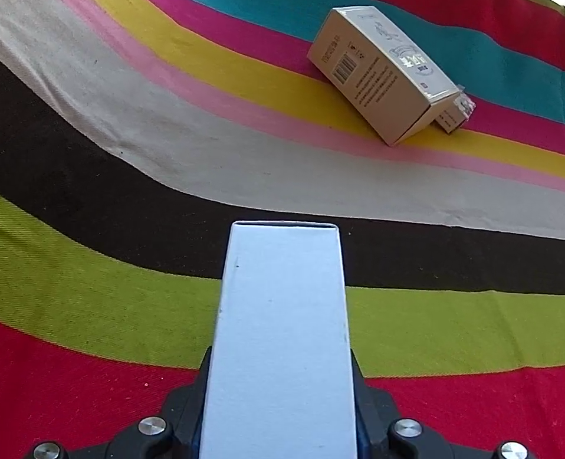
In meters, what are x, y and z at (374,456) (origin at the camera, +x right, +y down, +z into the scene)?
(0.020, 0.049, 0.066)

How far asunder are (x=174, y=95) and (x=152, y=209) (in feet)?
0.233

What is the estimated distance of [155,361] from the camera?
0.394 ft

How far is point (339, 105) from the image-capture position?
240 millimetres

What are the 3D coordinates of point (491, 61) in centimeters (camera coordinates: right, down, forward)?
(19.3, -16.1, 27.4)

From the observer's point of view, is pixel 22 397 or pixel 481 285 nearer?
pixel 22 397

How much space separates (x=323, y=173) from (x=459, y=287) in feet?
0.317

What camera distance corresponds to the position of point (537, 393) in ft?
0.370

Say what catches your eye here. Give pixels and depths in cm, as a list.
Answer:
- long white box (281,363): 8.4 cm

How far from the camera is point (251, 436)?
0.070 meters

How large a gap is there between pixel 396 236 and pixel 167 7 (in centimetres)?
20.7

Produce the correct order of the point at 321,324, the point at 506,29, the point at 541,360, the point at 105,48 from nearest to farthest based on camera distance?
1. the point at 321,324
2. the point at 541,360
3. the point at 105,48
4. the point at 506,29

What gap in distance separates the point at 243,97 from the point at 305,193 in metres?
0.077

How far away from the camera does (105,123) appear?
14.3cm

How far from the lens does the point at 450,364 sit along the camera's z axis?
4.91 inches

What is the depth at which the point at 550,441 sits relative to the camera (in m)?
0.097

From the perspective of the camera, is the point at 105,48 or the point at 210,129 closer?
the point at 105,48

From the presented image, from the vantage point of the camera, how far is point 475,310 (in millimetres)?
144
